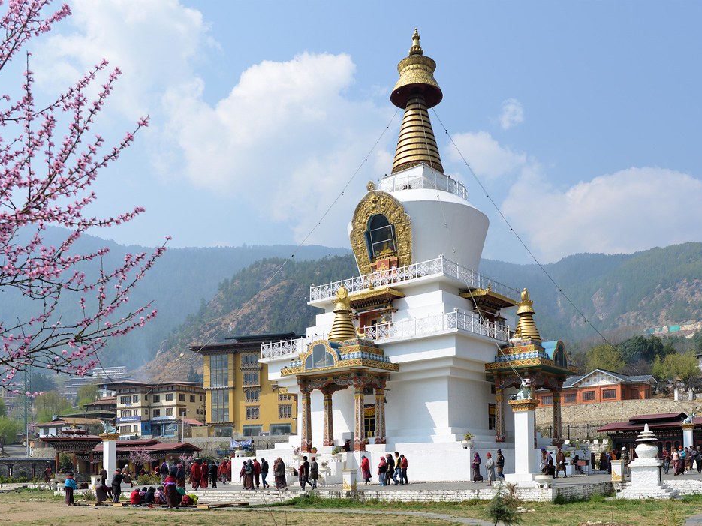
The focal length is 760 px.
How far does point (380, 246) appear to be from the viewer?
39763mm

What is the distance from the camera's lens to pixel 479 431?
35.3m

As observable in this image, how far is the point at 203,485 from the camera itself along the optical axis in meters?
33.7

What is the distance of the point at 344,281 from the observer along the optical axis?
3904 cm

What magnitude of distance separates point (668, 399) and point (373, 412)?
46.1 metres

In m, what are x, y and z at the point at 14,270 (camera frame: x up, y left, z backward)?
(-0.10, 4.37, -9.99)

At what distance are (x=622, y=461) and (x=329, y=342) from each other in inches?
518

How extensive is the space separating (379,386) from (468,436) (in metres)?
4.75

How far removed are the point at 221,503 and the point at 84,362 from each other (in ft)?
50.7

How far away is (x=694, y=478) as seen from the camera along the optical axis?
29.7 m

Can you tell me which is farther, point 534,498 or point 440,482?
point 440,482

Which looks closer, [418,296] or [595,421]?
[418,296]

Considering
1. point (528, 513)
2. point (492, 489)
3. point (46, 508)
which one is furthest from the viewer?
point (46, 508)

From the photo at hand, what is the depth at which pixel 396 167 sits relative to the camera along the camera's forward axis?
42031mm

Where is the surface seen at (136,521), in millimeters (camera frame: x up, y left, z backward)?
(-6757, 5599, -20004)

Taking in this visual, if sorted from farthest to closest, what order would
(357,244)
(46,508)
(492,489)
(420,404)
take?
(357,244)
(420,404)
(46,508)
(492,489)

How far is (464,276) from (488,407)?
6.46m

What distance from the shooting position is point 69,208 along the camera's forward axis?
1045 cm

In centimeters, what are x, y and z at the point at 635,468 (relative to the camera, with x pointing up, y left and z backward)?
(-657, -908, -2425)

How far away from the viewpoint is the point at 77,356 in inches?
418

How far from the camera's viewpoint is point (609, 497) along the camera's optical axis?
25643 mm

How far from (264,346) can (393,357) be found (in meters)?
8.56
